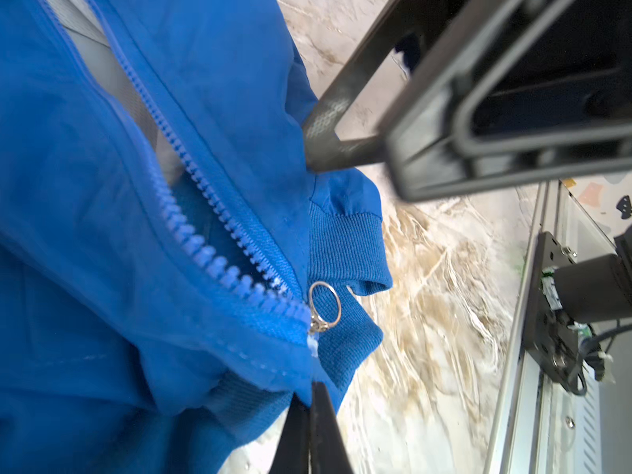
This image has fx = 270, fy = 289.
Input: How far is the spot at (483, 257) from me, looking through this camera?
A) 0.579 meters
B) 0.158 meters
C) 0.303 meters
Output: C) 0.303 meters
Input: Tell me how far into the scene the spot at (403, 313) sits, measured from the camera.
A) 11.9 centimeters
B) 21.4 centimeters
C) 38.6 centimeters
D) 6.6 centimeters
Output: B) 21.4 centimeters
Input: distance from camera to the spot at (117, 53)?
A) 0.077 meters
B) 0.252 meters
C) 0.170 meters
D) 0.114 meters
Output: D) 0.114 meters
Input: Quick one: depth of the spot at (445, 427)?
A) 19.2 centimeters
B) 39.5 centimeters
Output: A) 19.2 centimeters
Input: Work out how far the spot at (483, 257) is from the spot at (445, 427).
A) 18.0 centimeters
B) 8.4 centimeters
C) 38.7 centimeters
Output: A) 18.0 centimeters
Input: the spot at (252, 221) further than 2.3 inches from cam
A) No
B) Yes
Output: B) Yes
